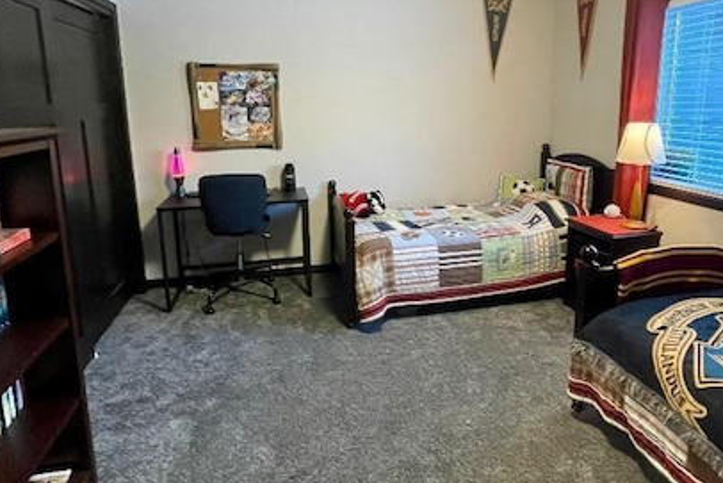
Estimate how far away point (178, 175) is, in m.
3.49
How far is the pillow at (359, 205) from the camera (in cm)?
361.2
